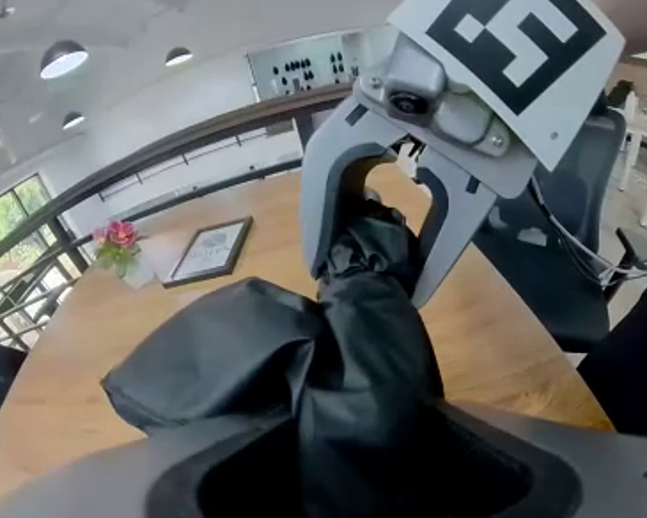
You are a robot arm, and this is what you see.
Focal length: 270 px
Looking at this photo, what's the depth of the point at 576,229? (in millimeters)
The camera is 710 mm from the point at 576,229.
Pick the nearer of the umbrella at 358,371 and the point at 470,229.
The umbrella at 358,371 is the nearer one.
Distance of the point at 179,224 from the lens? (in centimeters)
Roughly 74.6 cm from the viewpoint.
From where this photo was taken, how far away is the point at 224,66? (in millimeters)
Looks like 4852 mm.
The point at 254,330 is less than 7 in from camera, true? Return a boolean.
True
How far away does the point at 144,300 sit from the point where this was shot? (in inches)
Approximately 19.0 in.
